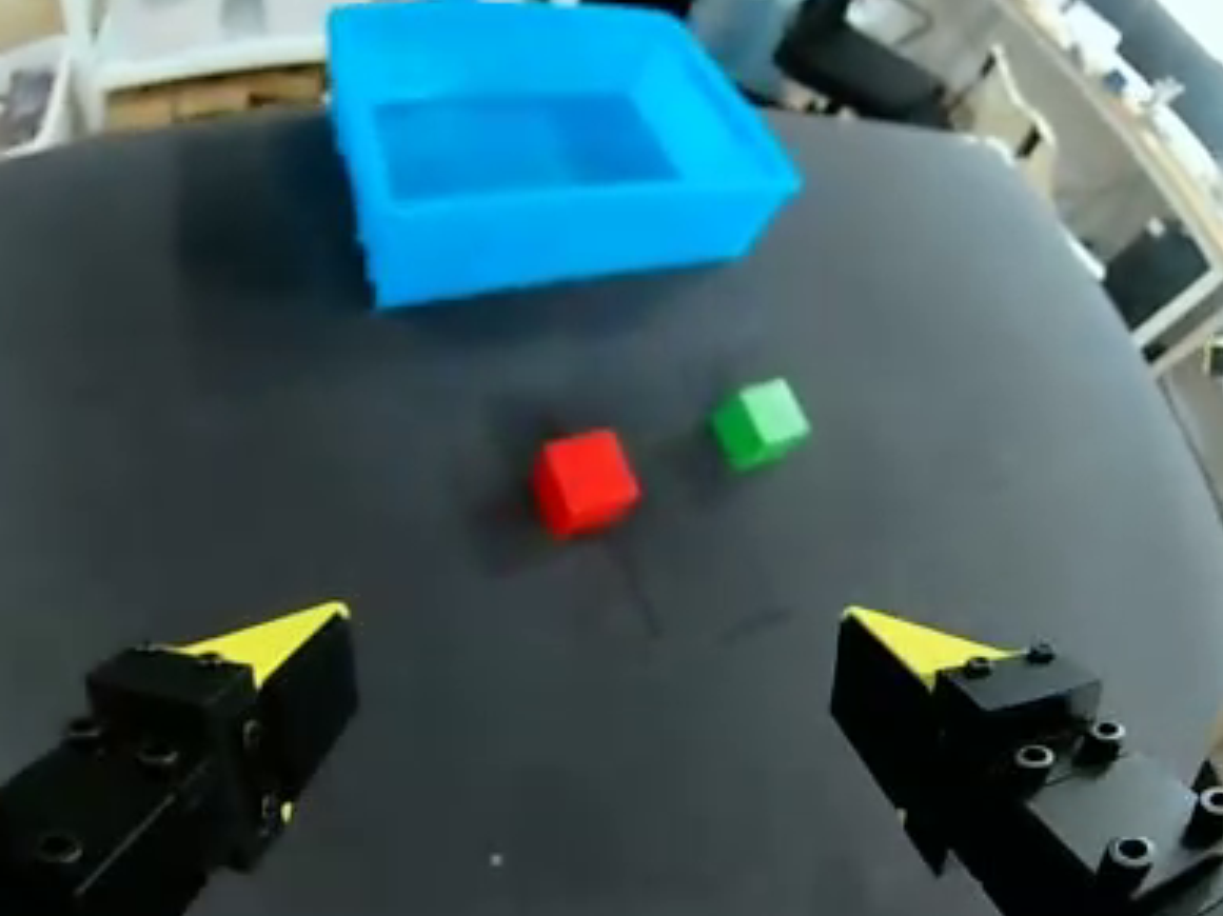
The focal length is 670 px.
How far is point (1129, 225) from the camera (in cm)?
219.7
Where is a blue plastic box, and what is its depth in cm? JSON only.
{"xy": [526, 143], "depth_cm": 39.0}
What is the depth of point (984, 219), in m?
0.563
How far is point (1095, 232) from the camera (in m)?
2.350
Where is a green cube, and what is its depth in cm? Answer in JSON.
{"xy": [760, 421], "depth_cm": 30.3}
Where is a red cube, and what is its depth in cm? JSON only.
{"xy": [589, 491], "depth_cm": 25.7}
